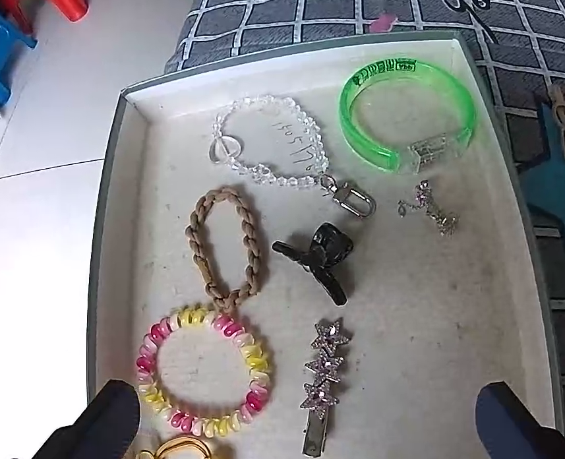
Question: What's the camera depth reading for the surface at (332, 239)?
(A) 6.4 cm
(B) 9.1 cm
(C) 13.0 cm
(D) 18.5 cm
Answer: D

Question: Is the surface at (296, 29) nearer than 40 cm to the camera or not?
(A) Yes
(B) No
Answer: A

Question: The surface at (245, 326) — depth?
(A) 41.9 cm
(B) 19.4 cm
Answer: B

Question: Pick the nearer of the surface at (543, 384) and the surface at (170, 5).
(A) the surface at (170, 5)
(B) the surface at (543, 384)
Answer: B

Question: Estimate the real-world distance between the surface at (543, 384) and the surface at (296, 29).
(A) 26.4 cm
(B) 18.1 cm
Answer: A

Question: In this photo, does the surface at (127, 279) lie less than 10 cm from the point the shot was taken from?
(A) No
(B) Yes
Answer: A

